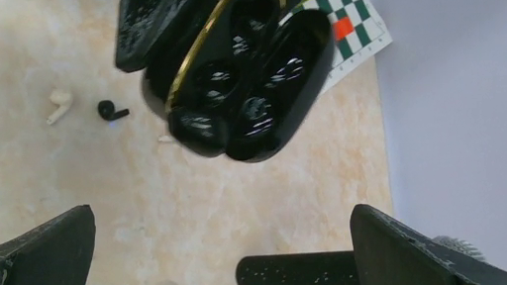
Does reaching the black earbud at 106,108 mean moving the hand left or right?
Left
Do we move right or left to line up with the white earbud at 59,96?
Left
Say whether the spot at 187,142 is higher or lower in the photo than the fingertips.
Higher
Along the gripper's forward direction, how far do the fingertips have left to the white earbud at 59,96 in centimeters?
18.4 centimeters
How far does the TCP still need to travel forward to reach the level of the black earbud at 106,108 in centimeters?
19.5 centimeters
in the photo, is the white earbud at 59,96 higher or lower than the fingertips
Higher
